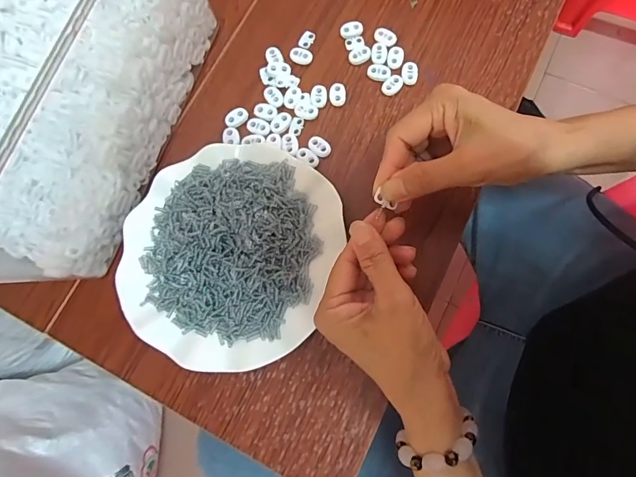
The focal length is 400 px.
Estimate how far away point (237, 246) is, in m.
0.325
